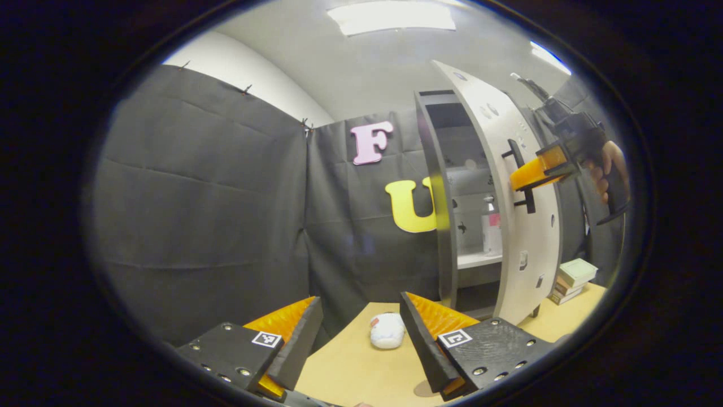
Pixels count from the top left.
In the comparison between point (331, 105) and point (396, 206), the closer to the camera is point (396, 206).
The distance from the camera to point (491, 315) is 13.3 in.
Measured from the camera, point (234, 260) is 25.2 in away.
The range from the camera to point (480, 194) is 26.7 in.
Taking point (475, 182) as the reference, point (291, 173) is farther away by 16.6 in.
